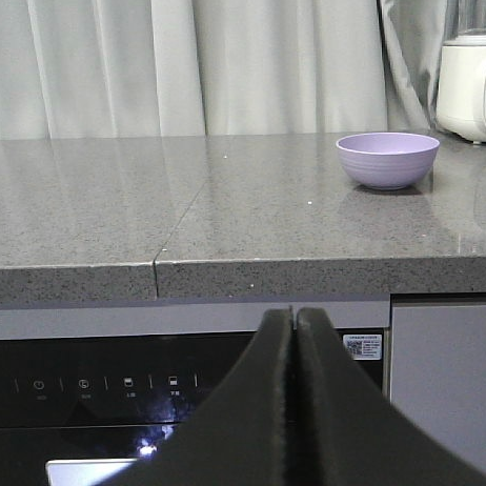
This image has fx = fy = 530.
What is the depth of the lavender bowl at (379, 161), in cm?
66.8
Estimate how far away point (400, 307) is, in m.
0.53
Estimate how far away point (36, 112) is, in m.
1.11
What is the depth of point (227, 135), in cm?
111.0
